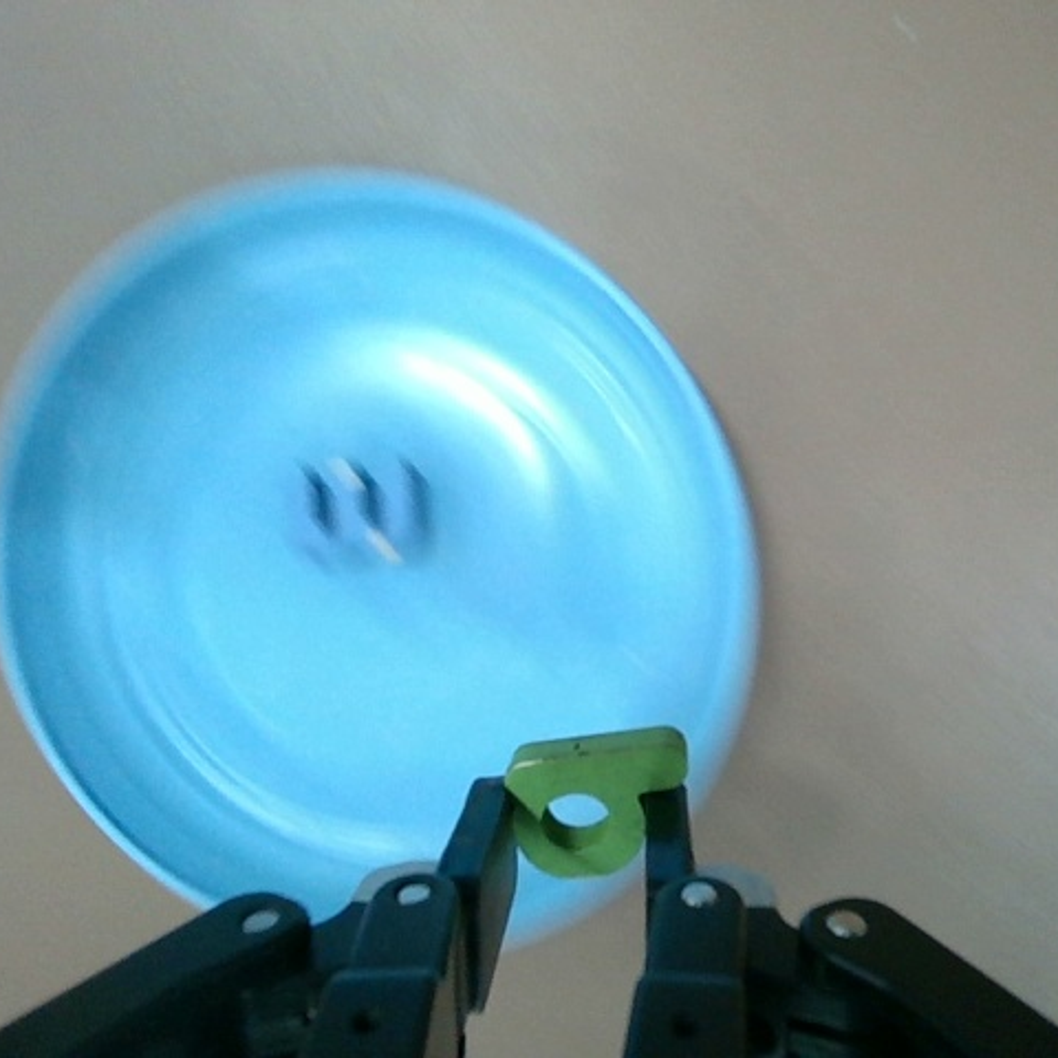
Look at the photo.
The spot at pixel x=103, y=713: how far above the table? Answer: Approx. 1.6 cm.
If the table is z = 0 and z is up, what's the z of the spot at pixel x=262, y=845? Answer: Approx. 1.5 cm.
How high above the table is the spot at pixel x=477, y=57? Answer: Approx. 0.0 cm.
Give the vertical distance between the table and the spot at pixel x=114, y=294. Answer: Approx. 2.1 cm.
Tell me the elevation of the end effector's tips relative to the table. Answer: Approx. 7.6 cm.
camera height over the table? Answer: Approx. 23.1 cm.
